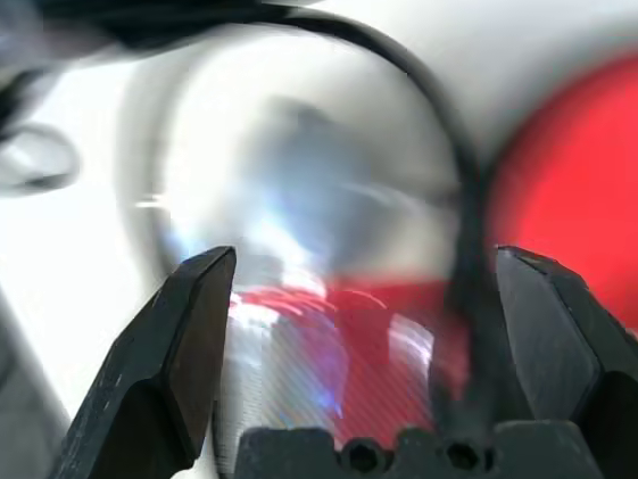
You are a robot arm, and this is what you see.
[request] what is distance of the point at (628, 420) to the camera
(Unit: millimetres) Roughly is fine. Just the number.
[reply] 72
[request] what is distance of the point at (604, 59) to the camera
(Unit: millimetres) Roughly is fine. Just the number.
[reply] 241
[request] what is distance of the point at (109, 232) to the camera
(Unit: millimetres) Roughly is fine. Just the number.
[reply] 404
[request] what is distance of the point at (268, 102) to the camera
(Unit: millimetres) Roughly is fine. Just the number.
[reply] 360
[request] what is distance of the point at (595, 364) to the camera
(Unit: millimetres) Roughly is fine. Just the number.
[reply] 75
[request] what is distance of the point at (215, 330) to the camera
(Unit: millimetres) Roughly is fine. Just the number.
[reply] 113
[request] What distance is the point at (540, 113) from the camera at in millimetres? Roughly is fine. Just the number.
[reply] 248
